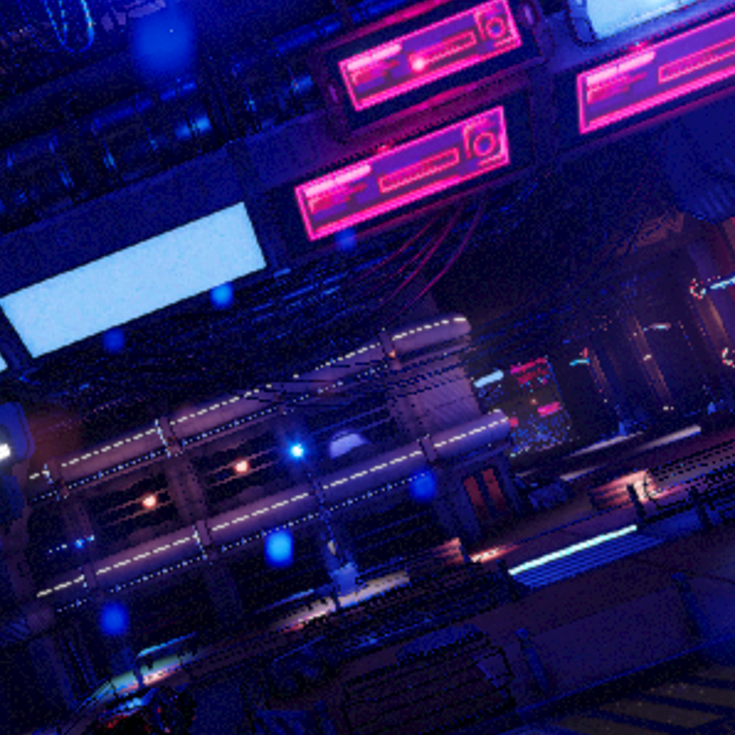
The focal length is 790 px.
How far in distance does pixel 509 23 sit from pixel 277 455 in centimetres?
2277

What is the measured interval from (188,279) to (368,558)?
71.0 feet

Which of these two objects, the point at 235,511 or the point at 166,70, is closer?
the point at 166,70

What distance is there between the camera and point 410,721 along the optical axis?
13060 mm

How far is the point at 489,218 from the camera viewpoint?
26778 mm

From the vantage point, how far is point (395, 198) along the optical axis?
14.2m

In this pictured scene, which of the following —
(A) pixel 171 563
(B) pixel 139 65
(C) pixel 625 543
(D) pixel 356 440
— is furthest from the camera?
(D) pixel 356 440

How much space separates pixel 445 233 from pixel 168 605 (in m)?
23.7

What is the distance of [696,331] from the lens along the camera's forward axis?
47.8 m

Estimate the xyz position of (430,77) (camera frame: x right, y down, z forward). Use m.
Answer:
(0.89, -4.66, 13.31)

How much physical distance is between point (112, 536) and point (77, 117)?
73.7 ft

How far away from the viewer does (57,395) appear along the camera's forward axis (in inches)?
991

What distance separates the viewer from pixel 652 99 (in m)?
14.7

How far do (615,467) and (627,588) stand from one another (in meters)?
24.6

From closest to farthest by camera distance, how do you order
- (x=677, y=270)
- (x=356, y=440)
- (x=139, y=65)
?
(x=139, y=65) < (x=356, y=440) < (x=677, y=270)

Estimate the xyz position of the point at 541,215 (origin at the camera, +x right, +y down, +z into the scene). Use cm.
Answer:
(698, -631, 3522)

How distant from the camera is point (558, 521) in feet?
101

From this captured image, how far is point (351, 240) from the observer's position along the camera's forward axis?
1437cm

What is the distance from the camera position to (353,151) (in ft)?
43.9

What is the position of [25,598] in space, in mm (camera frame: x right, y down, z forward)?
(-13270, 8945, 28476)

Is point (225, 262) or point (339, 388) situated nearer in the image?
point (225, 262)

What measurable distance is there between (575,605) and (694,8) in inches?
467

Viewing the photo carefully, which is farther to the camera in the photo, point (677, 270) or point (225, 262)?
point (677, 270)
